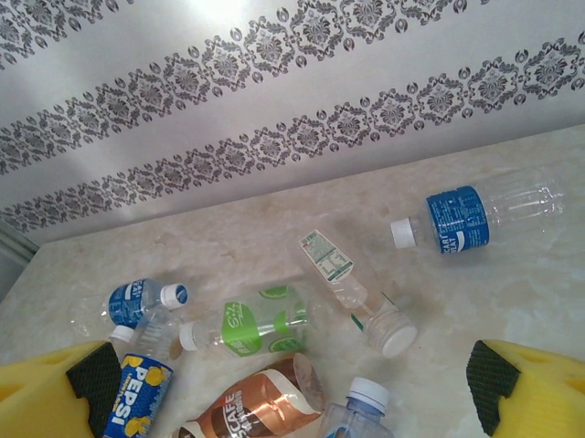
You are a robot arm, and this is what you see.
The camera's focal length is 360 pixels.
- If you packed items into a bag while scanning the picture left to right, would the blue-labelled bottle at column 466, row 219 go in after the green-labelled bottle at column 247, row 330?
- yes
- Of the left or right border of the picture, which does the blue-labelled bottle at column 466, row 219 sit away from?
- left
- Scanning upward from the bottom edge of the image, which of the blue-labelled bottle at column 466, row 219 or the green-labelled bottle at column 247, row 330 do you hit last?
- the blue-labelled bottle
